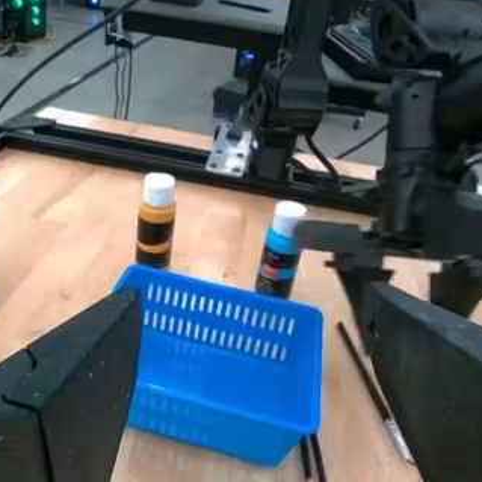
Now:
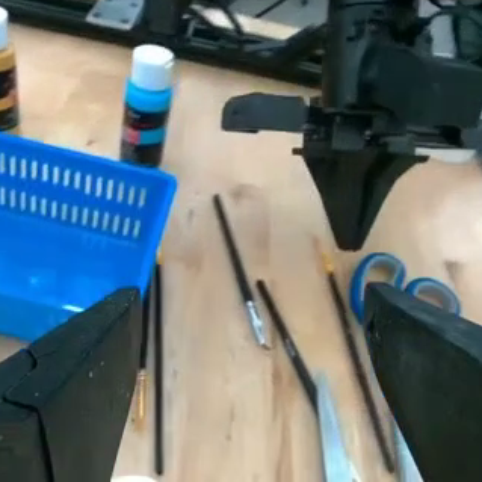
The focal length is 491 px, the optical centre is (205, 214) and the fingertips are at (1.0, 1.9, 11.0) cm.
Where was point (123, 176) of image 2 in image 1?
[276, 308]
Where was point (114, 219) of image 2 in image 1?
[264, 345]
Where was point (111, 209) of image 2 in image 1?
[262, 336]
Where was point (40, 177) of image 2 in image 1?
[206, 309]
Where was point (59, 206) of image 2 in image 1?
[220, 333]
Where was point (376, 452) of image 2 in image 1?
out of view
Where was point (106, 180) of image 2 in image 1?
[261, 312]
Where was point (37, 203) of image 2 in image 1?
[202, 331]
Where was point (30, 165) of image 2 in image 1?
[199, 300]
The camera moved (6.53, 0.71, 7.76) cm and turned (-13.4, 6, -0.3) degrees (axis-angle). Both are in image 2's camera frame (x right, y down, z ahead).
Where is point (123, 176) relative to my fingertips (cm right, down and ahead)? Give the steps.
Same point in image 1: (276, 308)
Lens distortion: small
With the camera's turn undone = (276, 308) rotated by (13.4, -6, 0.3) degrees = (223, 192)
Disparity in x = 223 - 123 = 100 px
Pixels from centre = 223 - 205 = 18 px
Depth = (focal length * move right - pixels from centre * move ahead) / disparity = (491 * 6.53 - 18 * 7.76) / 100 = (3206.23 - 139.68) / 100 = 3066.55 / 100 = 30.7 cm
Right of the camera = (x - centre x) * depth / focal length = (123 - 205) * 30.7 / 491 = -5.1 cm
Down from the camera = (y - centre y) * depth / focal length = (176 - 214) * 30.7 / 491 = -2.4 cm
From the fingertips = (right, down, depth) - fingertips = (-5.1, -2.4, 30.7) - (1.0, 1.9, 11.0) = (-6.1, -4.3, 19.7) cm
Between the fingers? no
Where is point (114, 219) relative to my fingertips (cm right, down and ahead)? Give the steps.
Same point in image 1: (264, 345)
Lens distortion: small
With the camera's turn undone = (264, 345) rotated by (13.4, -6, 0.3) degrees = (211, 227)
Disparity in x = 211 - 114 = 97 px
Pixels from centre = 211 - 205 = 6 px
Depth = (focal length * move right - pixels from centre * move ahead) / disparity = (491 * 6.53 - 6 * 7.76) / 97 = (3206.23 - 46.56) / 97 = 3159.67 / 97 = 32.6 cm
Right of the camera = (x - centre x) * depth / focal length = (114 - 205) * 32.6 / 491 = -6.0 cm
Down from the camera = (y - centre y) * depth / focal length = (219 - 214) * 32.6 / 491 = 0.3 cm
From the fingertips = (right, down, depth) - fingertips = (-6.0, 0.3, 32.6) - (1.0, 1.9, 11.0) = (-7.0, -1.6, 21.6) cm
Between the fingers? no
